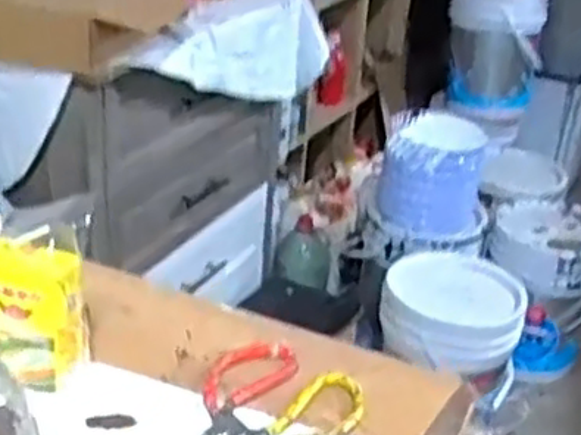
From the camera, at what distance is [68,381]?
0.71 meters

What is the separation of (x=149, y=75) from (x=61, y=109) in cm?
14.7

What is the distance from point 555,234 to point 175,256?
0.93 m

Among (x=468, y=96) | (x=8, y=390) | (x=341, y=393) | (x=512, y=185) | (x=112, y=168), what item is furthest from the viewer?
(x=468, y=96)

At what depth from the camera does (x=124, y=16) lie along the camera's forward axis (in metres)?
1.30

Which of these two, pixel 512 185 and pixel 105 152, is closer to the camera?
pixel 105 152

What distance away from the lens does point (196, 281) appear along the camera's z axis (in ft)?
5.76

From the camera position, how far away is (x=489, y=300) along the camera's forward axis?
178.7 centimetres

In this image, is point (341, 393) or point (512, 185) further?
point (512, 185)

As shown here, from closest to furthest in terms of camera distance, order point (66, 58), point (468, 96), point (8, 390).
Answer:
point (8, 390) < point (66, 58) < point (468, 96)

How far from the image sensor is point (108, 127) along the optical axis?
1405 mm

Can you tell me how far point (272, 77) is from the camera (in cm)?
179.9

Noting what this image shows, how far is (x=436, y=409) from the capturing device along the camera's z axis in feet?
2.36

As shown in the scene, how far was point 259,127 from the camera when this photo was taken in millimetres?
1870

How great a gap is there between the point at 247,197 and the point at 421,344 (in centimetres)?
47.8

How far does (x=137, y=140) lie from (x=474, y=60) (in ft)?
5.17

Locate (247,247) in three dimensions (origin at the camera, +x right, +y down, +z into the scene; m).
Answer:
(-0.089, 0.065, 1.913)

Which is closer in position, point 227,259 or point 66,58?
point 66,58

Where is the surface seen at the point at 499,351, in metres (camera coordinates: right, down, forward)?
(0.416, 0.267, 1.736)

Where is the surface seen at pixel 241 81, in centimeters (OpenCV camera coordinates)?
(-8.4, -24.2, 165.3)

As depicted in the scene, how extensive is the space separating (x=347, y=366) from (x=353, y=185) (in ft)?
5.66

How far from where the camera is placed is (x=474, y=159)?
6.831 feet

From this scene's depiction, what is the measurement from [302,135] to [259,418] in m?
1.77
